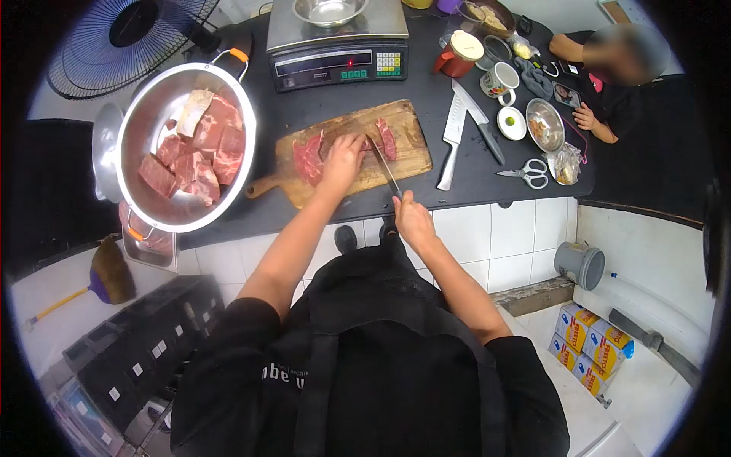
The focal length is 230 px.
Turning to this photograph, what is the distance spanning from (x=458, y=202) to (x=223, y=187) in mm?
589

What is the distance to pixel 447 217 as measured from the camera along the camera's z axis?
136.7cm

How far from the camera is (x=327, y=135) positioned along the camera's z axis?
512 mm

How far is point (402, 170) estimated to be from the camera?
53.3 cm

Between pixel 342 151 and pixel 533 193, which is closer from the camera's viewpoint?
pixel 342 151

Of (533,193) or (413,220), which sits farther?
(533,193)

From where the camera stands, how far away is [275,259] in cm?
32.5

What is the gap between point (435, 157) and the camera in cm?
54.5

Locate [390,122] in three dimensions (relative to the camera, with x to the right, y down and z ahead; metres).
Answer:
(0.061, -0.278, 0.507)

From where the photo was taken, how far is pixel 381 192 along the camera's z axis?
1.880 ft

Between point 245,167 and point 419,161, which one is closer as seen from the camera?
point 245,167

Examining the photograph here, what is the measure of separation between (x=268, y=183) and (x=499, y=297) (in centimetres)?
155.4

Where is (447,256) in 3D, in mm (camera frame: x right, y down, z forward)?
(148, 32, 402)

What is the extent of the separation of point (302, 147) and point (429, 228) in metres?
0.339

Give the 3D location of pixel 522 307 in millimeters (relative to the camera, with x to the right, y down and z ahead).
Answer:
(1080, 468, 1287)

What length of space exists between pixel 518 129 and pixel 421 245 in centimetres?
47.1

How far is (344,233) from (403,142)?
855mm

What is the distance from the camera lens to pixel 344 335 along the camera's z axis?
0.211 m

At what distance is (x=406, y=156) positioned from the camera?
525mm

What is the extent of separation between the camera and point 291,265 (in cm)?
34.3

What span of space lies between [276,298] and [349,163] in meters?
0.279
